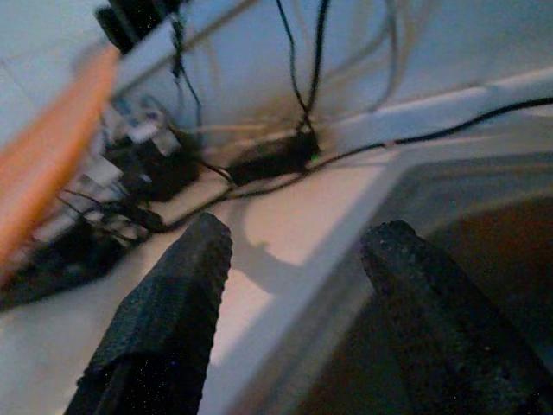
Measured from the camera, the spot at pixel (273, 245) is 31.4 cm away.
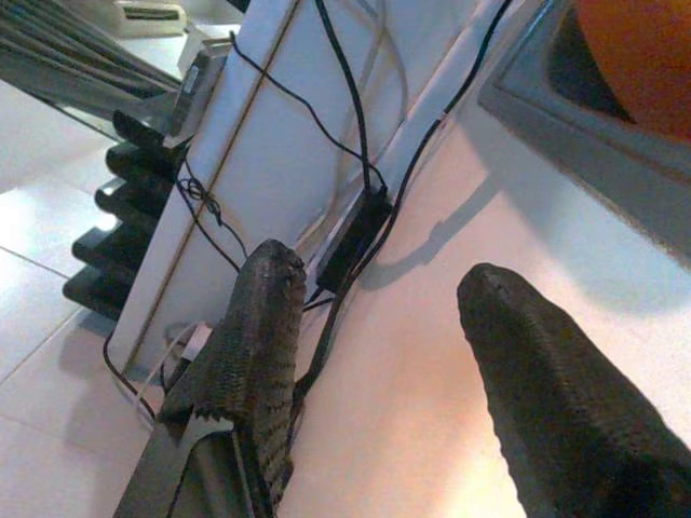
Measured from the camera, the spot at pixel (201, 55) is 41.8 cm away.
